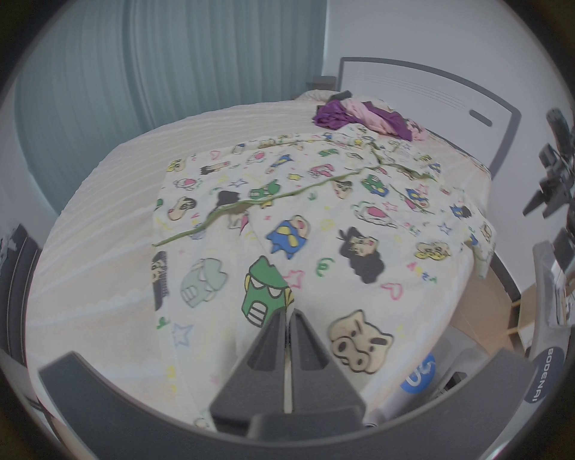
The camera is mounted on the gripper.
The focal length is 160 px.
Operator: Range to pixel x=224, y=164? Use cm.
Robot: 27.6 cm.
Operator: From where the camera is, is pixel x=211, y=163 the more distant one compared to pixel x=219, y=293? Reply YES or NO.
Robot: YES.
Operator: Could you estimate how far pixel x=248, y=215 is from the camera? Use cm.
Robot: 17.6 cm.
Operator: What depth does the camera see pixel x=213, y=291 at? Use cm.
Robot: 12.1 cm.
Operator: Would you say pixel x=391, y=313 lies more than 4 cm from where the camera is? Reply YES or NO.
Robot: YES.
